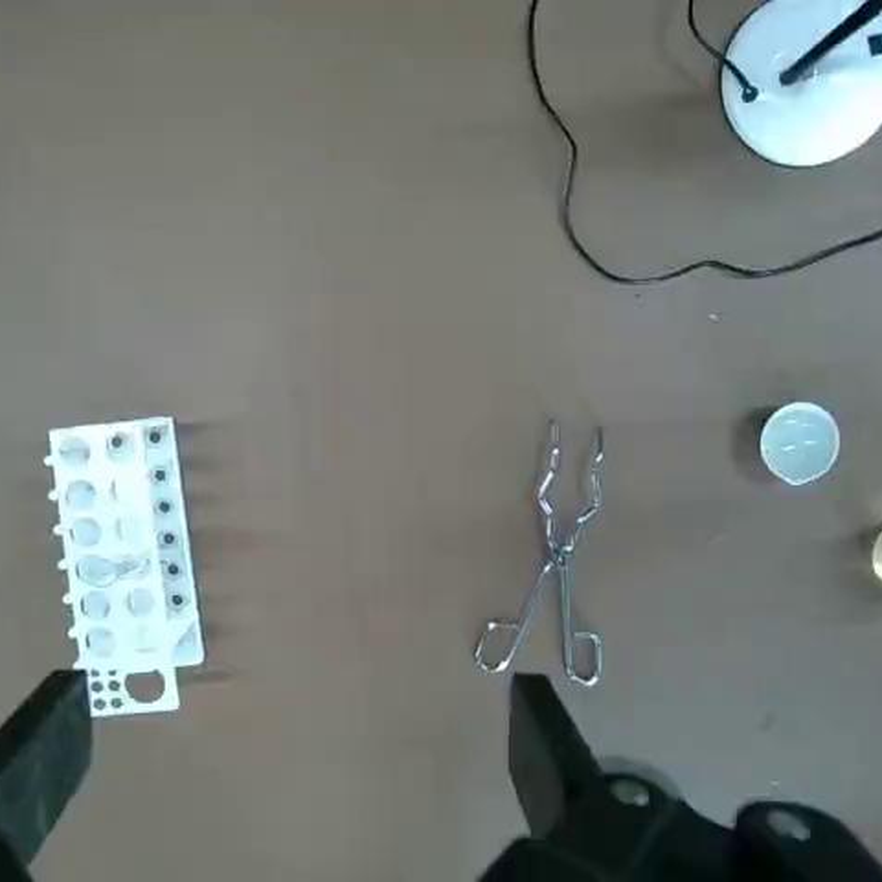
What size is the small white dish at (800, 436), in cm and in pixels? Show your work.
Real span ≈ 6.6 cm
Edges: (771, 471), (828, 414)
Span in pixels = √((828 - 771)² + (471 - 414)²) = 81 px
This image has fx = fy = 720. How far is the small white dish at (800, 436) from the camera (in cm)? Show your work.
Depth = focal length · real span / span in pixels = 720 · 6.6 / 81 = 58.7 cm
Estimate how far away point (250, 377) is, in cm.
61.3
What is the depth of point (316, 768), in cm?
64.3
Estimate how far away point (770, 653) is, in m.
0.63
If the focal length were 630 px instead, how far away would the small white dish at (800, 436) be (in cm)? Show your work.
Depth = focal length · real span / span in pixels = 630 · 6.6 / 81 = 51.3 cm
